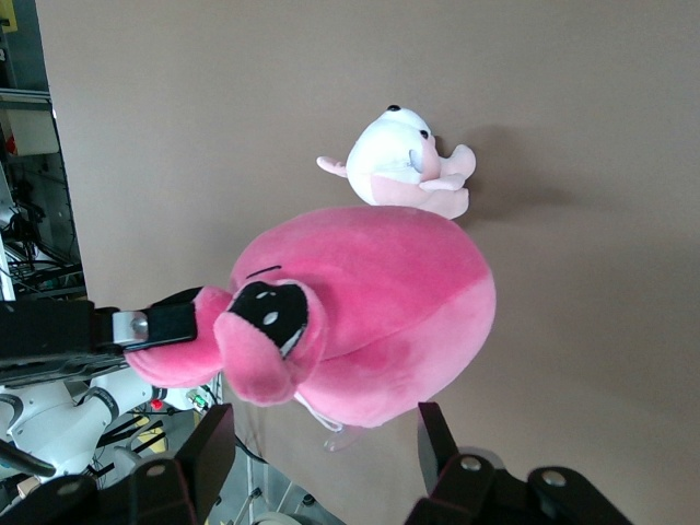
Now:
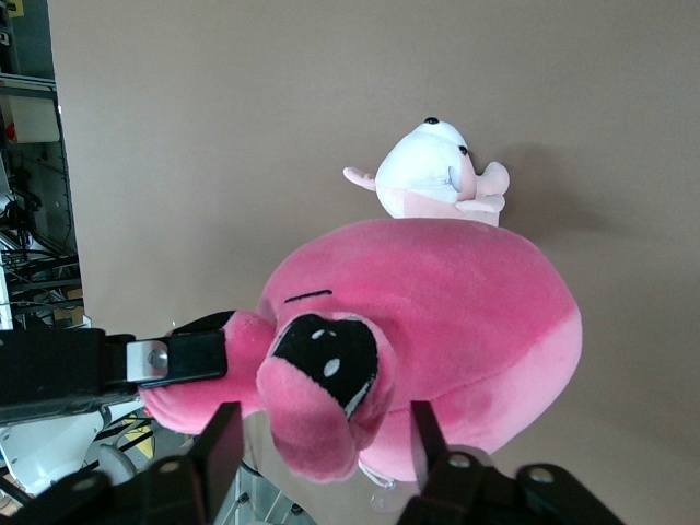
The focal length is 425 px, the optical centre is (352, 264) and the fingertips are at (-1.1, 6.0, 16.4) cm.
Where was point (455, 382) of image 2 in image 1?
[378, 333]
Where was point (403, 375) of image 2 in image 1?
[334, 328]
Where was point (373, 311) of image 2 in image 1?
[312, 279]
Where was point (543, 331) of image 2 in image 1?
[452, 293]
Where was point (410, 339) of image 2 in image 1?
[341, 300]
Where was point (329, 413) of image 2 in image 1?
[266, 351]
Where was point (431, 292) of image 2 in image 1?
[359, 263]
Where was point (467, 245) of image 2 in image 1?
[393, 225]
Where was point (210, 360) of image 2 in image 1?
[182, 326]
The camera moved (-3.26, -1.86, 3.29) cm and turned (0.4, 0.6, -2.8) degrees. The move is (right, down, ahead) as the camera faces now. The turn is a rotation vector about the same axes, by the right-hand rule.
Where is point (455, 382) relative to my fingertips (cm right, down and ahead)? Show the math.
Match in image 1: (378, 333)
Lens distortion: small
Without the rotation = (378, 333) rotated by (-0.4, -0.6, 2.8) degrees = (370, 337)
Shift in x = 370 − 455 = -85 px
Pixels from centre = 370 − 352 = 18 px
Depth = (focal length × move right − pixels from centre × move ahead) / shift = (425 × (-3.26) − 18 × 3.29) / (-85) = (-1385.5 − 59.22) / (-85) = -1444.72 / (-85) = 17.0 cm
Right of the camera = (x − centre x) × depth / focal length = (455 − 352) × 17.0 / 425 = 4.1 cm
Down from the camera = (y − centre y) × depth / focal length = (382 − 264) × 17.0 / 425 = 4.7 cm
Offset = (right, down, depth) − fingertips = (4.1, 4.7, 17.0) − (-1.1, 6.0, 16.4) = (5.2, -1.3, 0.6) cm
Between the fingers? no
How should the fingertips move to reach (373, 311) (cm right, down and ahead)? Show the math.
Match in image 1: (312, 279)
Lens distortion: small
Without the rotation = (312, 279) rotated by (-0.4, -0.6, 2.8) degrees = (307, 280)
Shift in x = 307 − 373 = -66 px
Pixels from centre = 307 − 352 = -45 px
Depth = (focal length × move right − pixels from centre × move ahead) / shift = (425 × (-3.26) − (-45) × 3.29) / (-66) = (-1385.5 − (-148.05)) / (-66) = -1237.45 / (-66) = 18.7 cm
Right of the camera = (x − centre x) × depth / focal length = (373 − 352) × 18.7 / 425 = 0.9 cm
Down from the camera = (y − centre y) × depth / focal length = (311 − 264) × 18.7 / 425 = 2.1 cm
Offset = (right, down, depth) − fingertips = (0.9, 2.1, 18.7) − (-1.1, 6.0, 16.4) = (2.0, -3.9, 2.3) cm
Between the fingers? no
